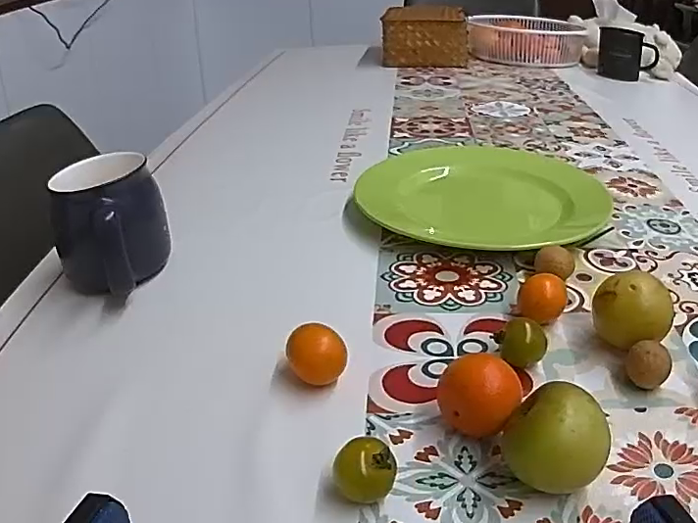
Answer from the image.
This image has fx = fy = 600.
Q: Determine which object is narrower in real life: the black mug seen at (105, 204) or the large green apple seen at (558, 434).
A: large green apple
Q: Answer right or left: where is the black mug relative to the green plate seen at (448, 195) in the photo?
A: left
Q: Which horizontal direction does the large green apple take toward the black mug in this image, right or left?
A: left
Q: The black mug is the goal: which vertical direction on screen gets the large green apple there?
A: up
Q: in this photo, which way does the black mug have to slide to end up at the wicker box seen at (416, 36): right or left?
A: right
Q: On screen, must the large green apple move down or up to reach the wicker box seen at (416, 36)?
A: up
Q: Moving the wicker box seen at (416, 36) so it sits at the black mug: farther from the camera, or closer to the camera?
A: closer
